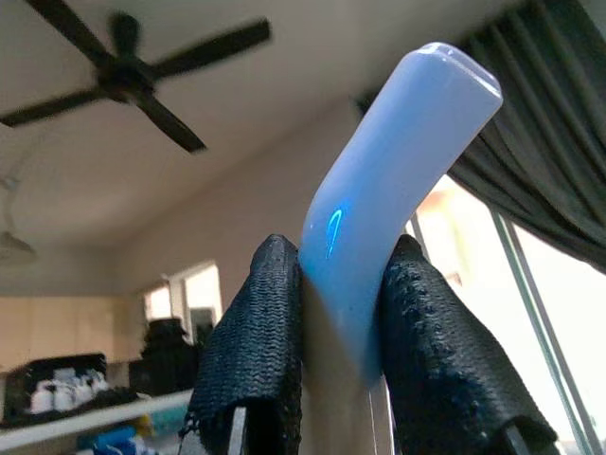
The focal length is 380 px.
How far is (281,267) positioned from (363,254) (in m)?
0.019

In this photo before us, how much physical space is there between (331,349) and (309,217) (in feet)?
0.094

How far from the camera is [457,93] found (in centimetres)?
7.6

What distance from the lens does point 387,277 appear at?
79 mm

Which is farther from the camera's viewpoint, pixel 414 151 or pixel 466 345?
pixel 414 151

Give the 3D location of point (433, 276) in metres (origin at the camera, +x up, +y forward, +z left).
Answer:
(-0.011, 0.075, -0.025)

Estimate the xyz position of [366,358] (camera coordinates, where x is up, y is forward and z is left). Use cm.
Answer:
(-2.9, 8.0, -1.3)

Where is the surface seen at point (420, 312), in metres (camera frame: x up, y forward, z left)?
(-0.015, 0.065, -0.019)

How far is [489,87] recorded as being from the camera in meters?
0.082

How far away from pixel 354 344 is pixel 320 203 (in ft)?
0.100

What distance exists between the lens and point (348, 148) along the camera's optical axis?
3.41 inches

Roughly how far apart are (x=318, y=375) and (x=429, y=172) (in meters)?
0.050

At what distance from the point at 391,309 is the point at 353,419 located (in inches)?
1.11

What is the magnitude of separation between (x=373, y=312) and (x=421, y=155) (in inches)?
1.36

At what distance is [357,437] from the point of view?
8.4 centimetres

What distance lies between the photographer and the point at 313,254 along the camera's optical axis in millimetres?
81

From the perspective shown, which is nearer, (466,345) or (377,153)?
(466,345)

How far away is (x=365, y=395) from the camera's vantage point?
0.082 metres

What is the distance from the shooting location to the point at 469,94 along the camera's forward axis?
77 mm

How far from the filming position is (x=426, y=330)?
6.1 cm
